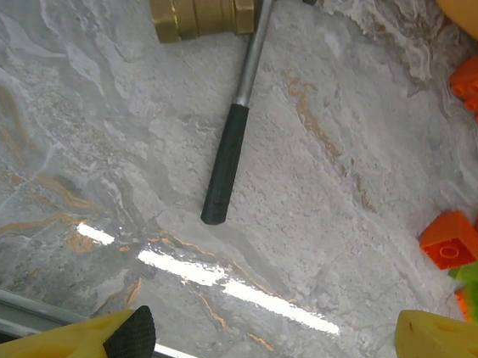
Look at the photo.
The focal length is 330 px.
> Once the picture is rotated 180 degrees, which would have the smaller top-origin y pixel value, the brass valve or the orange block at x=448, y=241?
The orange block
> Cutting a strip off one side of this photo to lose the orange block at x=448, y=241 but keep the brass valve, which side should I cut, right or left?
Right
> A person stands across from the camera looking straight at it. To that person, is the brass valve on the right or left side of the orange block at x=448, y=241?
Right
